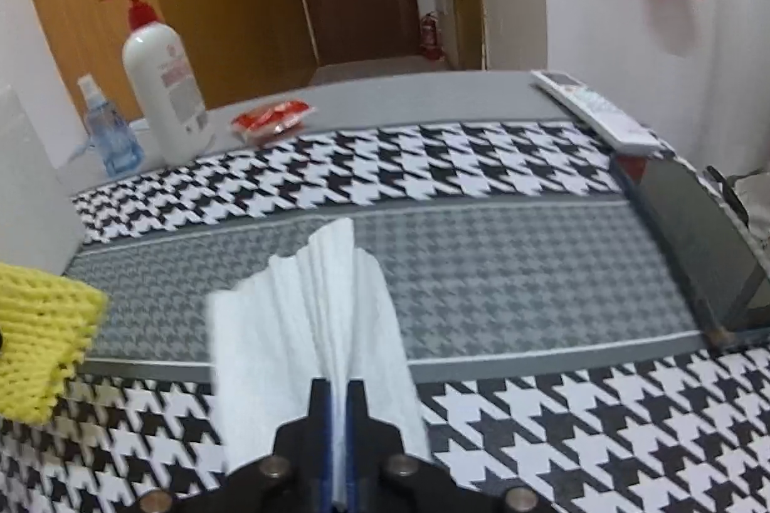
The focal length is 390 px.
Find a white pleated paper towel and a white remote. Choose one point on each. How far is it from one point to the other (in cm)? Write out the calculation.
White pleated paper towel: at (316, 315), depth ≈ 14.1 cm
White remote: at (629, 140), depth ≈ 21.6 cm
Difference in the image plane ≈ 26.6 cm
Depth difference = 21.6 − 14.1 = 7.5 cm
Total distance = √(difference in the image plane² + depth difference²) = √(26.6² + 7.5²) = 27.6 cm
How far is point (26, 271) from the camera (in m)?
0.14
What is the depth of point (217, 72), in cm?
145.7
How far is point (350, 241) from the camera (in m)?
0.16
